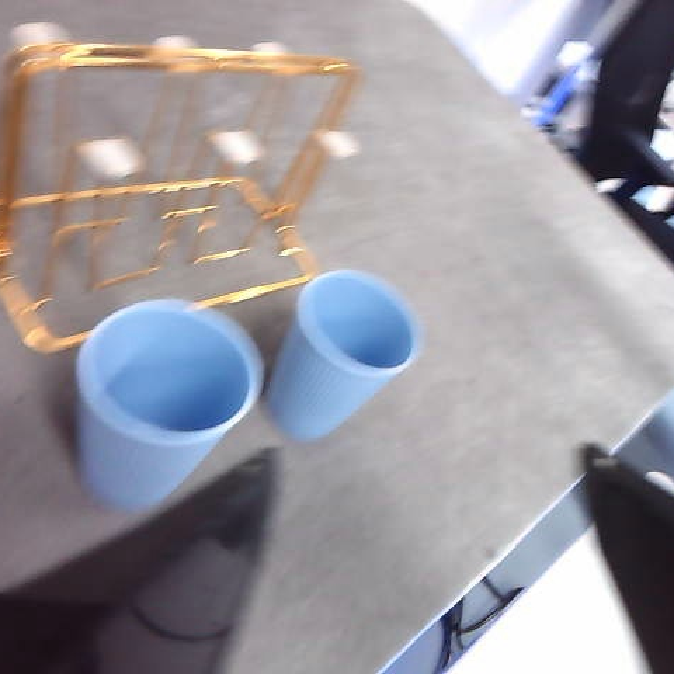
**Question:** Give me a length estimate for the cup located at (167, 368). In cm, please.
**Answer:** 11.3

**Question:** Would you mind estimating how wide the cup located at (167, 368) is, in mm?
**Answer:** 79

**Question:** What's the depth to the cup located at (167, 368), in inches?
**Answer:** 14.6

